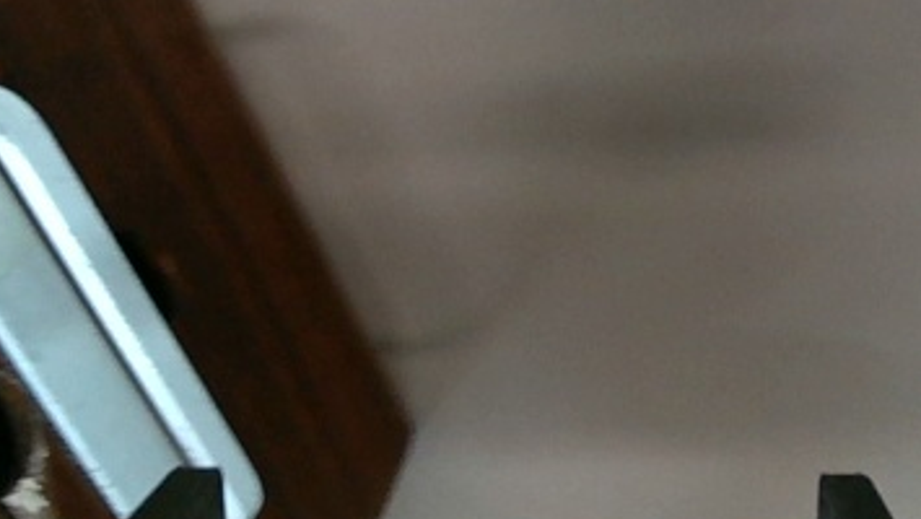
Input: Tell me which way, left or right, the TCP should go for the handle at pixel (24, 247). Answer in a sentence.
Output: Compared with the jaws, the handle at pixel (24, 247) is off to the left.
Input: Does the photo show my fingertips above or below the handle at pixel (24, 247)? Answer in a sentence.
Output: The fingertips appear below the handle at pixel (24, 247) in the photo.
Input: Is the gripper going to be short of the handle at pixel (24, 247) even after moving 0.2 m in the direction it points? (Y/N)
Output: N
